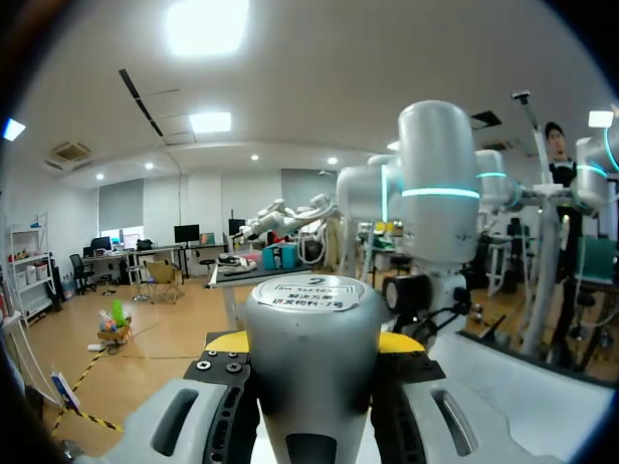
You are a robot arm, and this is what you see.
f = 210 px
the camera and the silver cylindrical probe located at (312, 325) less than 0.024 m apart? Answer yes or no.

No.

Okay, point (225, 148) versus point (200, 340): which one's closer to the camera?

Point (200, 340).

what is distance between point (376, 369) and the silver cylindrical probe located at (312, 325)
Answer in m.

0.04 m.

How much distance lies between point (225, 148) and point (499, 247), point to point? Answer in m.

4.76 m.

At what distance from the camera does point (394, 65) appear? Answer in m.

1.55 m.

Guess how far point (456, 84) is from the lens. Answer in m.

1.57 m.

Need to know how much deeper point (499, 247) is than point (455, 134). Answer in m.

1.92 m.

